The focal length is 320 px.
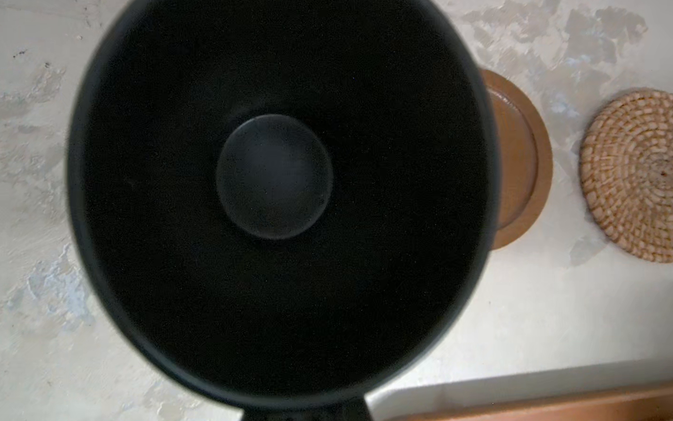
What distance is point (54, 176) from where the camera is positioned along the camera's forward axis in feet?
0.570

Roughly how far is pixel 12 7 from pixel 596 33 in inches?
15.23

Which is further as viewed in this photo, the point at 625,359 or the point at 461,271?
the point at 625,359

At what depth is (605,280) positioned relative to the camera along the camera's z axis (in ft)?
0.729

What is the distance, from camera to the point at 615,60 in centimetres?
23.3

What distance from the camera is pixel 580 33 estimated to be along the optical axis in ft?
0.755

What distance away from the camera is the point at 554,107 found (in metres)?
0.224

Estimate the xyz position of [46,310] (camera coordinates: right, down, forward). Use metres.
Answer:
(-0.166, 0.054, 0.170)

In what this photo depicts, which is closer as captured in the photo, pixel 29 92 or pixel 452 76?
pixel 452 76

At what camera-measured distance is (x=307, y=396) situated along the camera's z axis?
0.219 feet

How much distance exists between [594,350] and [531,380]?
0.148 ft

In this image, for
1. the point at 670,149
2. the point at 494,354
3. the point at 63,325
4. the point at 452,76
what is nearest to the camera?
the point at 452,76

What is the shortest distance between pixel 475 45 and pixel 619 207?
0.442 feet

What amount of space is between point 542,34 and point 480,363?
20.8cm

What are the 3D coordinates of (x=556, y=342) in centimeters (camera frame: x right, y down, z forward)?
(13.5, 7.6, 21.5)

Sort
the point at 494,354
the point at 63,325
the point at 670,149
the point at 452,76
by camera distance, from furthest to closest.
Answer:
1. the point at 670,149
2. the point at 494,354
3. the point at 63,325
4. the point at 452,76

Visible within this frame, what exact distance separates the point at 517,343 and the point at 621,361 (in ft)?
0.224

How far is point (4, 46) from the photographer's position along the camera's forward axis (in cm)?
17.2

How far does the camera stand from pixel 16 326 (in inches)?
6.59

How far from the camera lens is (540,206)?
0.206 meters

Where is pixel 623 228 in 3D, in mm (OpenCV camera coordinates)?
(181, 10, 221)

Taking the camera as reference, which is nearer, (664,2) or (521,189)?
(521,189)
